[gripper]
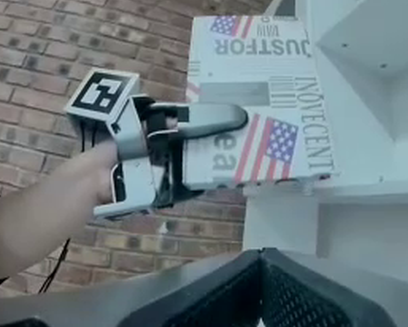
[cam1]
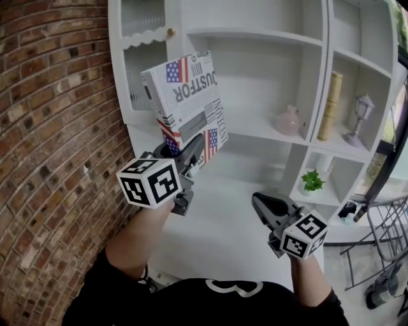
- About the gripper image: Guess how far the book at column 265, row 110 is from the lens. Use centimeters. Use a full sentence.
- The book at column 265, row 110 lies at roughly 26.1 cm from the camera.
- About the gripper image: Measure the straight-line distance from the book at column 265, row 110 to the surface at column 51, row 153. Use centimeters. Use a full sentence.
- The real-world distance between the book at column 265, row 110 and the surface at column 51, row 153 is approximately 67.1 cm.
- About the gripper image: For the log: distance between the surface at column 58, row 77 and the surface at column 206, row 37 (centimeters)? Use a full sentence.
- The distance separating the surface at column 58, row 77 and the surface at column 206, row 37 is roughly 62.4 cm.
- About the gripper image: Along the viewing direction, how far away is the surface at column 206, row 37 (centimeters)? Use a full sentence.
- The distance between the lens and the surface at column 206, row 37 is 30.6 cm.
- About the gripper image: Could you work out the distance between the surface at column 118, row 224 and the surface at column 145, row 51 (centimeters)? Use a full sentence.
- The straight-line distance between the surface at column 118, row 224 and the surface at column 145, row 51 is 55.6 cm.
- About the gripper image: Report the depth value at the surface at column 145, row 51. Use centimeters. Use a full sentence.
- The surface at column 145, row 51 sits 77.5 cm from the camera.
